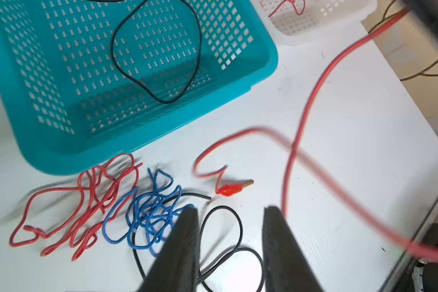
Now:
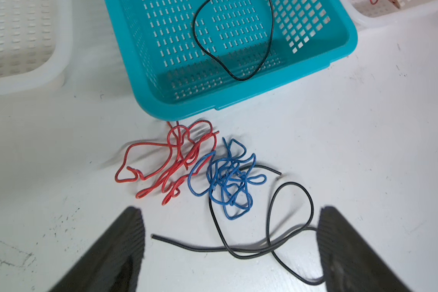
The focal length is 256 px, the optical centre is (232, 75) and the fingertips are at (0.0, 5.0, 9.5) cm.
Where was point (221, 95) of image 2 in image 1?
[143, 130]
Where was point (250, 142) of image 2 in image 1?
[178, 169]
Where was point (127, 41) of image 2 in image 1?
[10, 84]
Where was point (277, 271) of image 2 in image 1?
out of view
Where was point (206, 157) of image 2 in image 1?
[126, 195]
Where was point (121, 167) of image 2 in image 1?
[18, 227]
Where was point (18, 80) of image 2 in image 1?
out of view
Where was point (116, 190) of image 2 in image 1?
[13, 253]
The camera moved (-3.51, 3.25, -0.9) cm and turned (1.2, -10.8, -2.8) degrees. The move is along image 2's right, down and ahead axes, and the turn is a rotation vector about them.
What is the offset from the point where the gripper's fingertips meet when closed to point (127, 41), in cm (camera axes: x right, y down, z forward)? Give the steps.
In image 1: (10, 84)
Lens distortion: small
With the camera's turn undone = (10, 84) rotated by (-1.2, 10.8, 2.8) degrees = (83, 79)
Shift in x = 83 − 127 = -44 px
Pixels from centre = 83 − 232 = -149 px
Depth = (focal length × move right − pixels from centre × move ahead) ÷ shift = (256 × (-3.51) − (-149) × (-0.9)) ÷ (-44) = (-898.56 − 134.1) ÷ (-44) = -1032.66 ÷ (-44) = 23.5 cm
Right of the camera ≈ -9.6 cm
Down from the camera ≈ -2.9 cm
Offset = (right, down, depth) − fingertips = (-9.6, -2.9, 23.5) − (0.0, 5.0, 9.5) = (-9.6, -7.9, 14.0) cm
Is that point where the fingertips would close? no
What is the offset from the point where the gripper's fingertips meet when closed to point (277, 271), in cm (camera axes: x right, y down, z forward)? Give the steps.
In image 1: out of view, so can't triangulate
Estimated depth ≈ 28.2 cm
Right of the camera ≈ 5.0 cm
Down from the camera ≈ 20.2 cm
Offset = (right, down, depth) − fingertips = (5.0, 20.2, 28.2) − (0.0, 5.0, 9.5) = (5.0, 15.2, 18.7) cm
Is that point where the fingertips would close? no
